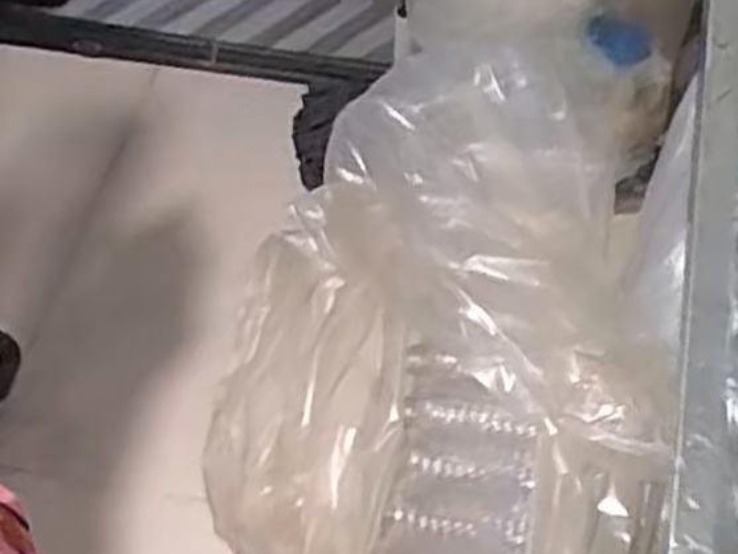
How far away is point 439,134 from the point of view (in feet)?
3.190

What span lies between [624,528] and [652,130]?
2.789ft

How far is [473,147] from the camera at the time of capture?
3.292ft

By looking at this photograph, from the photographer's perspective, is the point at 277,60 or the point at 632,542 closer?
the point at 632,542

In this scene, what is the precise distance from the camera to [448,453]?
104.3 cm

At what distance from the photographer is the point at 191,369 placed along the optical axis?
1805 mm

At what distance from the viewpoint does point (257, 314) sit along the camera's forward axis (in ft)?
3.328

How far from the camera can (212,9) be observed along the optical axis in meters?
2.174

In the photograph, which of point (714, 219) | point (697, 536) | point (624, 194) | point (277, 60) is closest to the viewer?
point (697, 536)

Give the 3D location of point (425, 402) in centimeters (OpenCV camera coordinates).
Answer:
(5.7, 12.5, 104.5)

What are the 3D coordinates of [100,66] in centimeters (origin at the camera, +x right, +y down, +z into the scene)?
(-50.5, -39.5, 213.9)

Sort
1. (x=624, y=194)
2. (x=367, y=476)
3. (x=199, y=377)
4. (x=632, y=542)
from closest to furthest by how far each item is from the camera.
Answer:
(x=632, y=542), (x=367, y=476), (x=624, y=194), (x=199, y=377)

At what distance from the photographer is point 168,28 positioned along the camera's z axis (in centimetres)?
224.5

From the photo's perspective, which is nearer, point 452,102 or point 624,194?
point 452,102

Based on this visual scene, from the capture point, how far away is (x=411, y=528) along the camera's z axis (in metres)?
1.020

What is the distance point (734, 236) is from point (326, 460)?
46.1 cm

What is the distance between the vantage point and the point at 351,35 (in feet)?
6.544

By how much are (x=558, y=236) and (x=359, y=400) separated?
0.237 metres

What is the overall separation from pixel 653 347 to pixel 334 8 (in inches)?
52.03

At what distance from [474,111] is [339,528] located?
0.392 m

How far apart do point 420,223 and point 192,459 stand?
1.099m

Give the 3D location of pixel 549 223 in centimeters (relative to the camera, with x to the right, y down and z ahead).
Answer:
(16.9, -5.0, 98.0)
